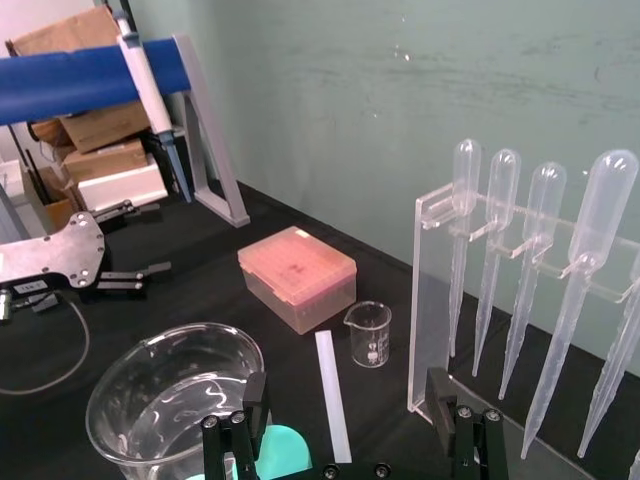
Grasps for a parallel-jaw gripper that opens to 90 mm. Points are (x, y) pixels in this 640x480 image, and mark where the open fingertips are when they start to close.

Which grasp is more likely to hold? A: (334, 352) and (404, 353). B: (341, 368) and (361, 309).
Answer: B

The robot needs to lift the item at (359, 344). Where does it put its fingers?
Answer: [[335, 339], [402, 337]]

